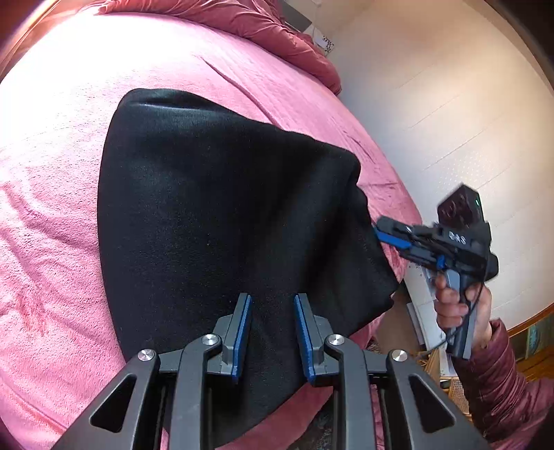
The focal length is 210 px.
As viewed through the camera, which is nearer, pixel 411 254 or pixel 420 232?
pixel 420 232

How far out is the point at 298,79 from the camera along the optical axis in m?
0.744

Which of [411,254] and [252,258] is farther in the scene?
[411,254]

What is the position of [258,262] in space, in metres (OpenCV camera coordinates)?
(-0.011, 0.017, 0.170)

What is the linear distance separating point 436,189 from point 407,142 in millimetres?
478

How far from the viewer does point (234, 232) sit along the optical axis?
16.4cm

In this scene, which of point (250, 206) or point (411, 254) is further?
point (411, 254)

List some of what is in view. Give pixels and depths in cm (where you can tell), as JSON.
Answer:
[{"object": "white wall", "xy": [450, 103]}, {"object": "black pants", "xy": [221, 215], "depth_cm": 15.9}, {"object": "red duvet", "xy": [262, 31]}, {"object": "pink blanket", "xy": [58, 193]}]

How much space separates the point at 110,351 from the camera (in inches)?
3.75

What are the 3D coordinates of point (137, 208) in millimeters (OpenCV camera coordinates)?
(-93, -23, 125)

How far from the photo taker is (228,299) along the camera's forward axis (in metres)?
0.150

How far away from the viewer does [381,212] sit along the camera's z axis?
54.9 cm

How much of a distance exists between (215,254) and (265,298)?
0.051 metres

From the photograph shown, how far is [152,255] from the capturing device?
124 mm

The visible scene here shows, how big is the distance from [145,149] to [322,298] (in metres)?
0.205

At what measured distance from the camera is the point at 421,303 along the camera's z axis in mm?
1710

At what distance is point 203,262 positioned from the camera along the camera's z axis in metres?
0.144
